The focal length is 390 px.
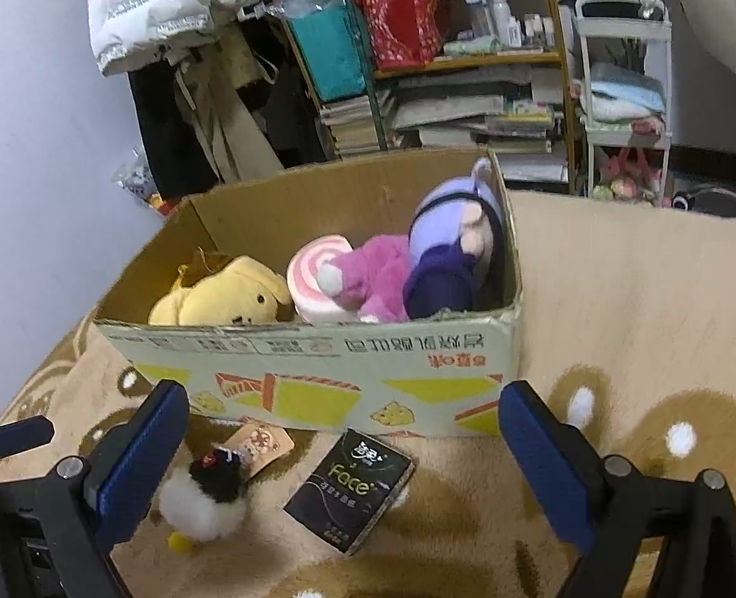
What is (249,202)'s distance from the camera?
0.290 metres

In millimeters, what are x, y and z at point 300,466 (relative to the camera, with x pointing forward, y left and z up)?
(230, 41, -107)

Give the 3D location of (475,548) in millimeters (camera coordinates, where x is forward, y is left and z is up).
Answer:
(171, -58, -132)

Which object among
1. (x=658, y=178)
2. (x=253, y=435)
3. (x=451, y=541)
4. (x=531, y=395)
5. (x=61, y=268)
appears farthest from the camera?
(x=61, y=268)

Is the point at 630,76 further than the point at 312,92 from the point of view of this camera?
No

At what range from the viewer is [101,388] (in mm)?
322

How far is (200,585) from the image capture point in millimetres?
182

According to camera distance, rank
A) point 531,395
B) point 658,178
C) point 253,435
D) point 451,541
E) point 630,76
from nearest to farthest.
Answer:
point 531,395 → point 451,541 → point 253,435 → point 630,76 → point 658,178

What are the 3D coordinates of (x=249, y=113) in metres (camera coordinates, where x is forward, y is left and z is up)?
(0.991, 0.334, 0.525)

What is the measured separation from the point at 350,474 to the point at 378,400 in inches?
1.86

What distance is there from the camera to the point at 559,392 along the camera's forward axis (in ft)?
0.715

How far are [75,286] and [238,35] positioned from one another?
0.927 meters

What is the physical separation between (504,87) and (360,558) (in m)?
1.022

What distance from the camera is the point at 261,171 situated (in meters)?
1.110

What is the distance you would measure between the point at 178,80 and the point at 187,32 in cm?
22.5

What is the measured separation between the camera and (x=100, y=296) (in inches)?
42.50

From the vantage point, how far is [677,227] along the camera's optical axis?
0.274m

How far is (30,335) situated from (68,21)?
1.026 m

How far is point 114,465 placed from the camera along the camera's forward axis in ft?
0.216

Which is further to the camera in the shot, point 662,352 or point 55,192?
point 55,192

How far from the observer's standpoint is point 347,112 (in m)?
0.957

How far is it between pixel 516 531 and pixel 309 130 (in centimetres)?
119.4

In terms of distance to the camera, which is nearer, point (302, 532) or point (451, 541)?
point (451, 541)
